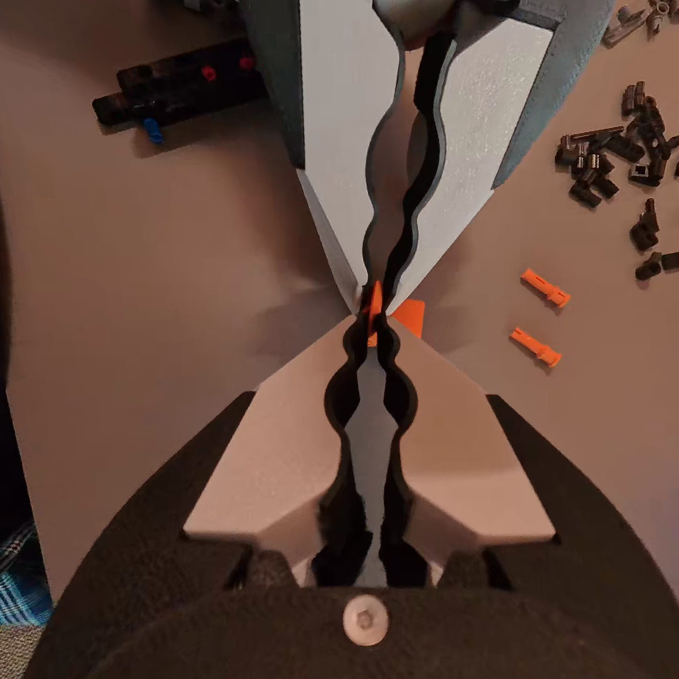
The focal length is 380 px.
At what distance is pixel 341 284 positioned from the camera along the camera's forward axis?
15.2 cm

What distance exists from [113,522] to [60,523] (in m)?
0.114

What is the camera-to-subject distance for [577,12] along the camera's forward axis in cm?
9.5

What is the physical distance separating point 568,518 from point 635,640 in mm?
18

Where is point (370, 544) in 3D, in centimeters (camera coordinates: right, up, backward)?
(1.4, -8.4, -15.3)

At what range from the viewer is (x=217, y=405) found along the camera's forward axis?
164 mm

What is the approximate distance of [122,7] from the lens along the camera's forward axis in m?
0.204

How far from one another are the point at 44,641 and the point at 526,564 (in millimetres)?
68

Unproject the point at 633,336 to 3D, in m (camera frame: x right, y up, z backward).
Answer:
(0.146, 0.002, -0.177)

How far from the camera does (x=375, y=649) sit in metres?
0.045

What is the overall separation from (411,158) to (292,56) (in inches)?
2.99

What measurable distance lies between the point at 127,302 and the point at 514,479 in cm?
16.5

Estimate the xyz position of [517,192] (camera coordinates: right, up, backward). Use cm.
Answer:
(9.3, 7.6, -19.3)

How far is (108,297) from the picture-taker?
0.565 feet

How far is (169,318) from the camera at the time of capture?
17.1cm

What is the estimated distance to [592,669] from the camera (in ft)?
0.135

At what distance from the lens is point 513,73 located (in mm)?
103
